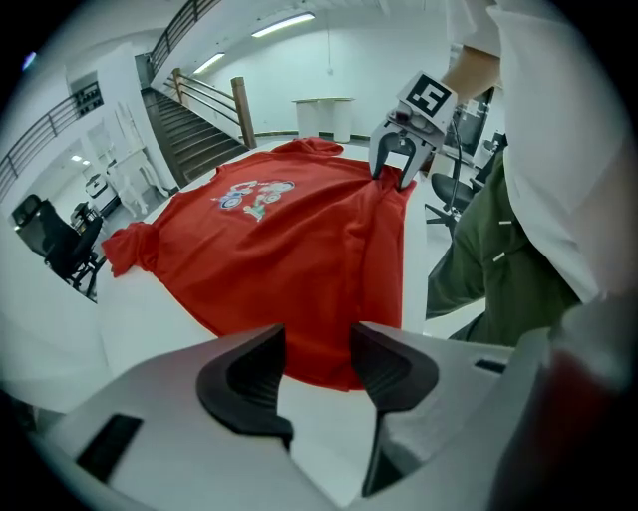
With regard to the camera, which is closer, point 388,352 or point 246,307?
point 388,352

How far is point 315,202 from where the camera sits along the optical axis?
22.5 cm

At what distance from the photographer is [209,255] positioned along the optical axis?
0.560 feet

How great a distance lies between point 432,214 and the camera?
1.394 m

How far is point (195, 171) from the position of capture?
1.680 metres

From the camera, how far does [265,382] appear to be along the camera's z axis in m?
0.059

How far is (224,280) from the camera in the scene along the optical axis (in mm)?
147

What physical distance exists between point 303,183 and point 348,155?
0.766 feet

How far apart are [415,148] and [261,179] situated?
309 mm

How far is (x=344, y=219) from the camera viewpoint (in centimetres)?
19.3

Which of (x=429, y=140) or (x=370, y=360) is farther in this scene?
(x=429, y=140)

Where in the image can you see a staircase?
(189, 124)

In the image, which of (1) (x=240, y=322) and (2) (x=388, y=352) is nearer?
(2) (x=388, y=352)

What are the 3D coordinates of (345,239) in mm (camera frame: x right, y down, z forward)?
(32, -16, 171)

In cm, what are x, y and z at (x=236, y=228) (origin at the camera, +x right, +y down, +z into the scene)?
(-11.7, -3.6, 20.3)

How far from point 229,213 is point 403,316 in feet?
0.923

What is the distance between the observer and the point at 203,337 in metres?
0.114

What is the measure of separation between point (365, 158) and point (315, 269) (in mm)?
396
